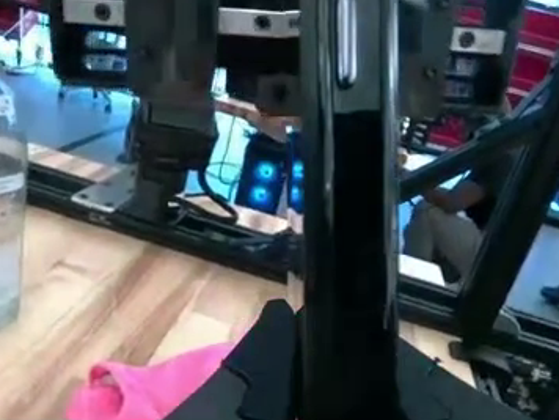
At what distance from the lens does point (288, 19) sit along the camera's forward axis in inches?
8.30

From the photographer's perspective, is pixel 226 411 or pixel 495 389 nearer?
pixel 226 411

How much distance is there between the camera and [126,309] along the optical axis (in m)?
0.447

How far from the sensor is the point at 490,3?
20.9cm

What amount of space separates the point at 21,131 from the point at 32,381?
0.172m

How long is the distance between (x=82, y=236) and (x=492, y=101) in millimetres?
456

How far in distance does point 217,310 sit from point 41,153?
395 millimetres

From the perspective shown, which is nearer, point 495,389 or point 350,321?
point 350,321

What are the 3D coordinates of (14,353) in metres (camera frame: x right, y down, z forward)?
(-0.194, 0.105, 0.361)

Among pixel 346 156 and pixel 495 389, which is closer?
pixel 346 156

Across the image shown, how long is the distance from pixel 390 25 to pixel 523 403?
0.568 m

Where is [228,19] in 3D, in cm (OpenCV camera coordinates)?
(-2.1, -7.7, 21.0)

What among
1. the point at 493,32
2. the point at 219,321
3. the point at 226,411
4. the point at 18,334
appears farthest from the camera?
the point at 219,321

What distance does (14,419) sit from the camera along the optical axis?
0.308 metres

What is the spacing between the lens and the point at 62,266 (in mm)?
483

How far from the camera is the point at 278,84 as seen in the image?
225 mm

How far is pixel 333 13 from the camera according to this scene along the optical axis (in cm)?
6.4

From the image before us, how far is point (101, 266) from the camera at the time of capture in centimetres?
50.2

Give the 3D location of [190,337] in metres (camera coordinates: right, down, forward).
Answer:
(-0.077, 0.111, 0.435)

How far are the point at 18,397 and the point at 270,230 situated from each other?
36.9 centimetres

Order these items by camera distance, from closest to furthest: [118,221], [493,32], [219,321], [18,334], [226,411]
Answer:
1. [226,411]
2. [493,32]
3. [18,334]
4. [219,321]
5. [118,221]

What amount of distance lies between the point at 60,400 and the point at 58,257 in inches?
7.70

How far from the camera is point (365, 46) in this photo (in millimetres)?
64
